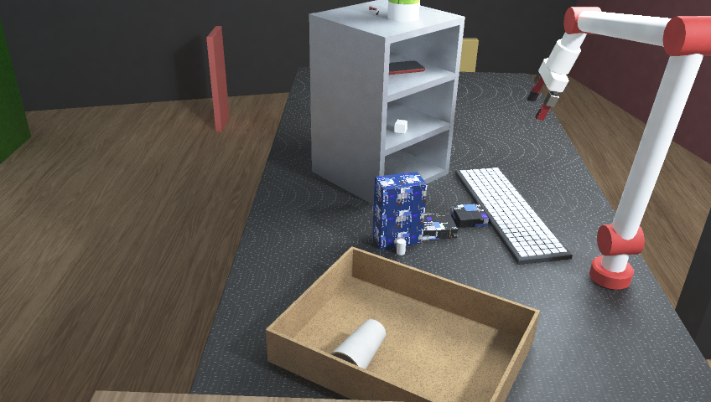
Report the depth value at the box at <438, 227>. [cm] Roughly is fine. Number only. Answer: 150
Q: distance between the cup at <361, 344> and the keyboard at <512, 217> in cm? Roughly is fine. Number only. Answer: 63
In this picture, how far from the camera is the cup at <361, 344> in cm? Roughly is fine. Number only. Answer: 110
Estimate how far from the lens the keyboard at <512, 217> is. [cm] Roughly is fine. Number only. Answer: 156
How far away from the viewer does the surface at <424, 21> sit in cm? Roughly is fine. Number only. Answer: 153
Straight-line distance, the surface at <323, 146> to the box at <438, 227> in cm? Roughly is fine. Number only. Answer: 41
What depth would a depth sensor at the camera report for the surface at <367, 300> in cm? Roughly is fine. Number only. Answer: 130
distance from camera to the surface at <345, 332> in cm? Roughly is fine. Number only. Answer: 122
